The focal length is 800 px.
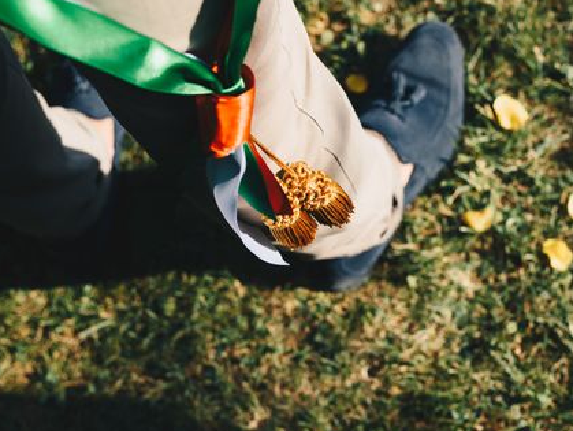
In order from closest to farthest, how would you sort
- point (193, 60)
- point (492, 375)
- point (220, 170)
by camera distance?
point (193, 60) → point (220, 170) → point (492, 375)

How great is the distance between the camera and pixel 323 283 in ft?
7.62

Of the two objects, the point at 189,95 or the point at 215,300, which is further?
the point at 215,300

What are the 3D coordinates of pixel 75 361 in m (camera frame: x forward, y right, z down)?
(2.52, -0.64, 0.45)

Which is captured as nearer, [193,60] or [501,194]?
[193,60]

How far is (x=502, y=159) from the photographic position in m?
2.42

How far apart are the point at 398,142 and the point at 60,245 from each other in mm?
1040

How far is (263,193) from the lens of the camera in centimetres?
137

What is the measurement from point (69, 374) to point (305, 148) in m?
1.39

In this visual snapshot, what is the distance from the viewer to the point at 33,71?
8.97 feet

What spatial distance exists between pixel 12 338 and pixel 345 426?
42.1 inches

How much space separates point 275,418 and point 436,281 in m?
0.63

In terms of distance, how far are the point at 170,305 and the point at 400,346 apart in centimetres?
71

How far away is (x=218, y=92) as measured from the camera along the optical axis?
114 cm

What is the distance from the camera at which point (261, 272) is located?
247 cm

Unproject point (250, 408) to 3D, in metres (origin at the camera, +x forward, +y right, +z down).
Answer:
(2.39, -0.10, 0.57)

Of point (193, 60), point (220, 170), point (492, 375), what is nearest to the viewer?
point (193, 60)

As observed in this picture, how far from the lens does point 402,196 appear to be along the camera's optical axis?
7.05 feet

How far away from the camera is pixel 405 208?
2.42 m

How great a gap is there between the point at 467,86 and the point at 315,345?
0.93m

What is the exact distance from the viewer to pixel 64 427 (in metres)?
2.47

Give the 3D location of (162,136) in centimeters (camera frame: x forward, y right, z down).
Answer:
(138, -21, -13)
